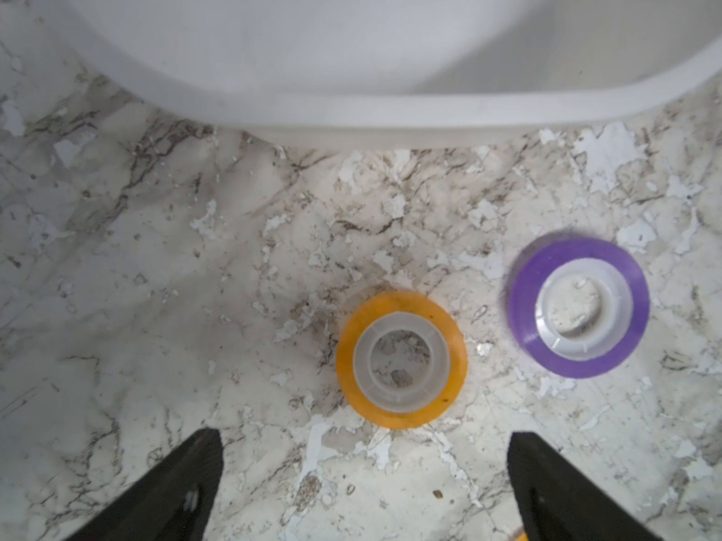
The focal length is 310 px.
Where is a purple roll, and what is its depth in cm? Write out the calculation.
Position in the image: (575, 256)
Edges: (534, 359), (626, 252)
Apparent size = sqrt((626 - 534)**2 + (359 - 252)**2) = 141 px
Physical size ~ 5.4 cm
Depth = focal length * physical size / apparent size = 310 * 5.4 / 141 = 11.9 cm
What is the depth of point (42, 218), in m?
0.125
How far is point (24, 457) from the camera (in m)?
0.136
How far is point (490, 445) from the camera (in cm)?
13.9
